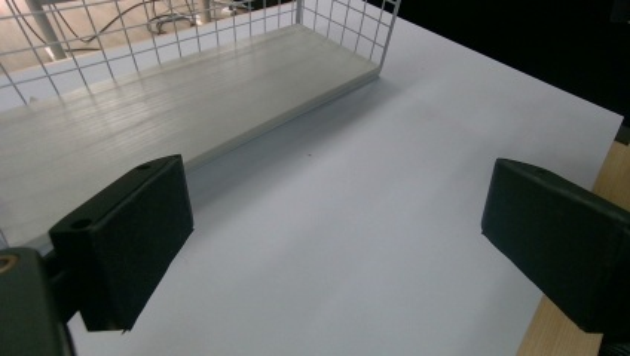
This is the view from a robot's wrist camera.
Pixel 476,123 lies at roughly 37 cm from the camera.
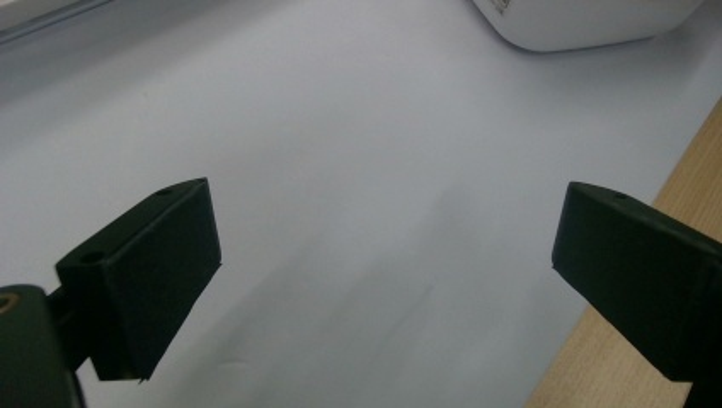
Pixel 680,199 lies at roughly 16 cm from the camera.
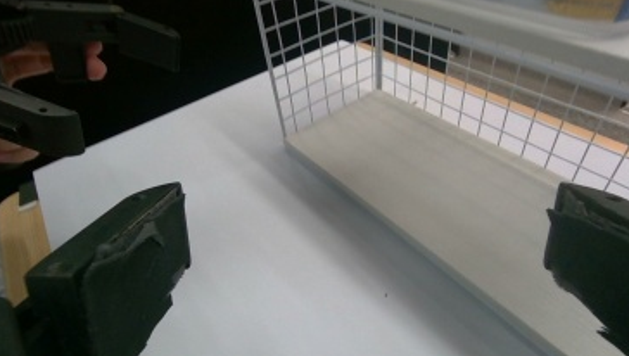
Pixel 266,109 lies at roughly 52 cm from the camera.
